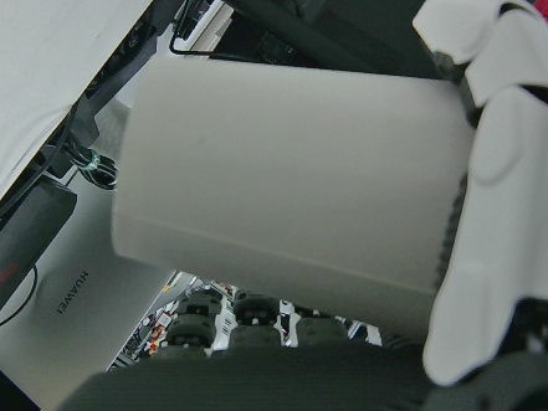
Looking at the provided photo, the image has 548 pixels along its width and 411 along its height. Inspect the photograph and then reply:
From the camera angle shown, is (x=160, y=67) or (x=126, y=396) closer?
(x=126, y=396)

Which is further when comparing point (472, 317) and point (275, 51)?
point (275, 51)

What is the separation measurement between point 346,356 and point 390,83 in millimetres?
55

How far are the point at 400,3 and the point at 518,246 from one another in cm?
70.0

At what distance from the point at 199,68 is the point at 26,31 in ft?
1.06

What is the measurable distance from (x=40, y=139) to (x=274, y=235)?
45.8 cm

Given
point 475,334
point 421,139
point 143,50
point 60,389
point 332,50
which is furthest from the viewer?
point 60,389

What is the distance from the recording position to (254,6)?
2.130ft

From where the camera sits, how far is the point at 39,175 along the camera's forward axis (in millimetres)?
648

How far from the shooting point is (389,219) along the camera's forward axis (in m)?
0.11

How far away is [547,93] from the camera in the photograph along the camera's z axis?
0.08 metres

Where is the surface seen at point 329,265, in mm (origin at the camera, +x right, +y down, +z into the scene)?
(11, 12, 114)

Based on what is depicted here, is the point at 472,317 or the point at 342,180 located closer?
the point at 472,317

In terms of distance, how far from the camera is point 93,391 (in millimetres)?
92

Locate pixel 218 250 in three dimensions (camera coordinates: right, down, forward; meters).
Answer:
(-0.012, 0.009, 0.122)

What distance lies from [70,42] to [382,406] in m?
0.44

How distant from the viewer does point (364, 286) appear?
11.4 cm

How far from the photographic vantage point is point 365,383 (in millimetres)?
89

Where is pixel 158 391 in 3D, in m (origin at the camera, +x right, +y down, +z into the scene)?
(-0.018, 0.029, 0.090)

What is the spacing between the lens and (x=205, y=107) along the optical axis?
119 mm

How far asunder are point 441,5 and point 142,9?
47.1 cm

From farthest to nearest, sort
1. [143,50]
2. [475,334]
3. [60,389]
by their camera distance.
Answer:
[60,389] → [143,50] → [475,334]

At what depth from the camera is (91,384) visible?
9.4 centimetres
